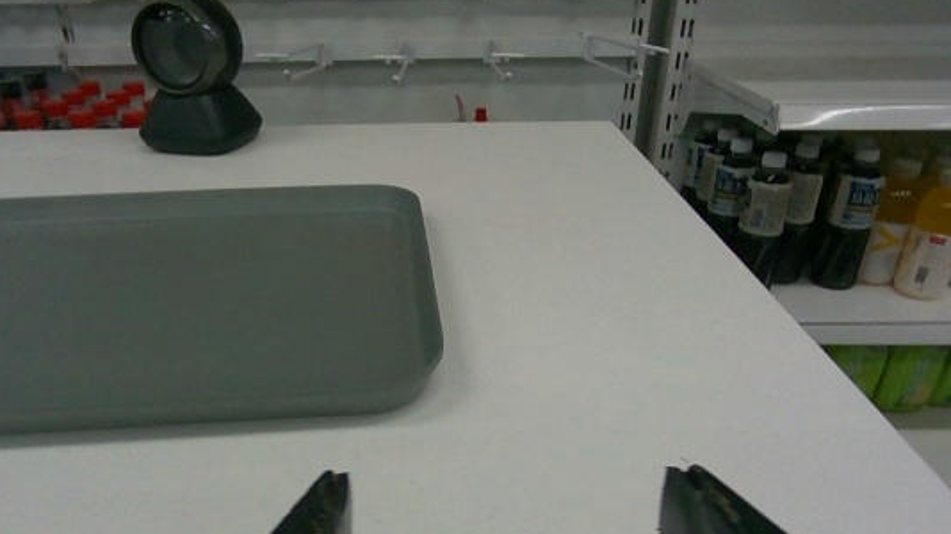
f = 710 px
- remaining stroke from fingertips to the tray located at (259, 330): 24.0 cm.
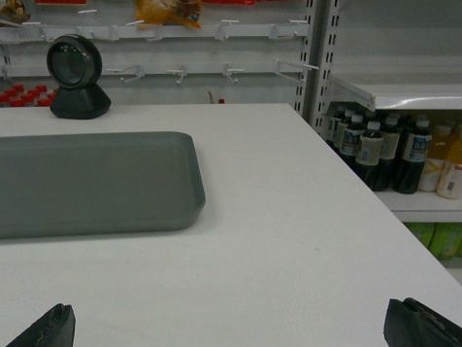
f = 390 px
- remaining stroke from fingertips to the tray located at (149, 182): 33.9 cm.
